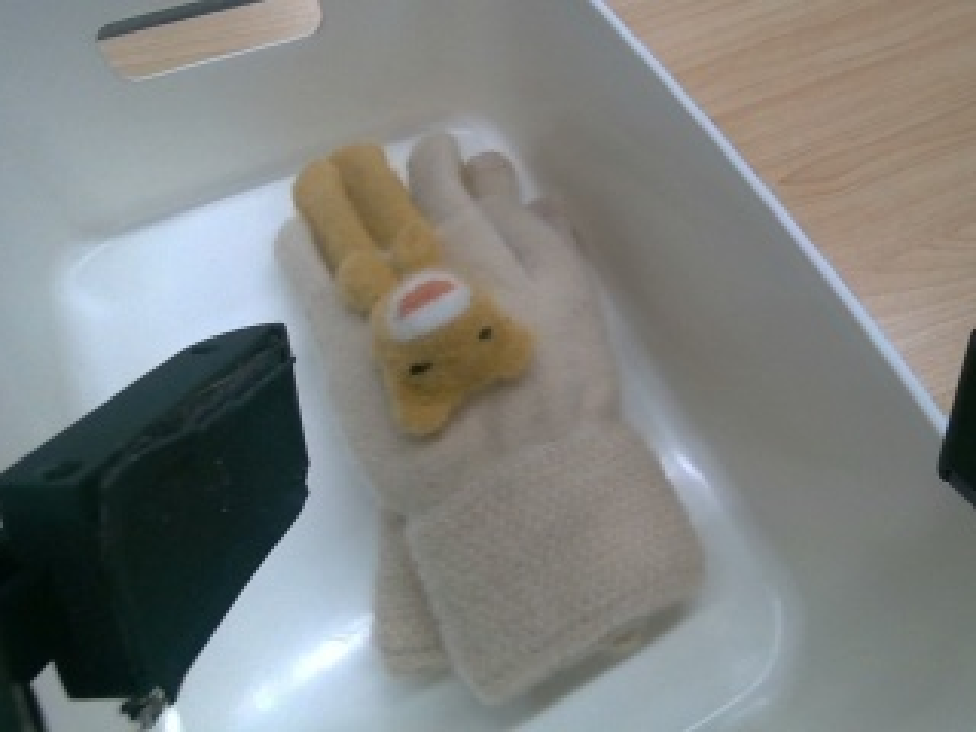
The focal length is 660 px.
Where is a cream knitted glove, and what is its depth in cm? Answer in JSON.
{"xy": [550, 538], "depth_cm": 16.7}
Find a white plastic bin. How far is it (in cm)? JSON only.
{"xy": [114, 205], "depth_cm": 24.4}
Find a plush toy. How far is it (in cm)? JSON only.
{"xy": [452, 346], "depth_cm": 16.5}
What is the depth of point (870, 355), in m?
0.140
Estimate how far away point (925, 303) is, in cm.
26.1
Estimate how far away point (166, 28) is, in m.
0.301
